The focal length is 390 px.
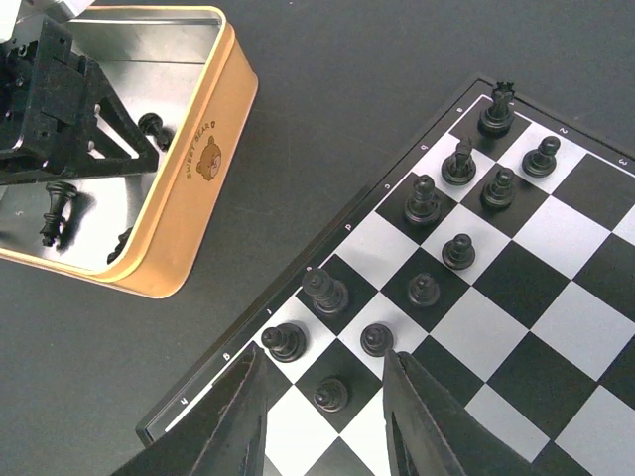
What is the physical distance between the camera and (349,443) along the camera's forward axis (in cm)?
17.6

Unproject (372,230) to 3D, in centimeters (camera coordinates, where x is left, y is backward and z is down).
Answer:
(-3.2, -20.9, -0.5)

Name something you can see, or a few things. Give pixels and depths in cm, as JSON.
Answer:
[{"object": "tin", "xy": [199, 159], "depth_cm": 22.7}, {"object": "board", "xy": [571, 332], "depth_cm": 17.1}]

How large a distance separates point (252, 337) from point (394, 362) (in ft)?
0.423

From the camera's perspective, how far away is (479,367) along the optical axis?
17.4 cm

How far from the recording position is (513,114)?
0.684 ft

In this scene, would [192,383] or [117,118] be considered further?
[117,118]

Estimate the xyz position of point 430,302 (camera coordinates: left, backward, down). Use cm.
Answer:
(-5.5, -18.4, 3.0)

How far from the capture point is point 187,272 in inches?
9.29

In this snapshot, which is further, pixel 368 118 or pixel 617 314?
pixel 368 118

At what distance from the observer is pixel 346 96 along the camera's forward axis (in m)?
0.265

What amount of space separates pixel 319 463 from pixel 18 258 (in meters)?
0.191

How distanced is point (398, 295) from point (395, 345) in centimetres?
2.5

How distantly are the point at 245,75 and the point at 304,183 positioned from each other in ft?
0.284

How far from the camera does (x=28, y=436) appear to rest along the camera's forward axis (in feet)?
0.749

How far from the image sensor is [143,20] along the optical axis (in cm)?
26.7

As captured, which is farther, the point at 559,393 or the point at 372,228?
the point at 372,228

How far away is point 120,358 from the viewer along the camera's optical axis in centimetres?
23.4
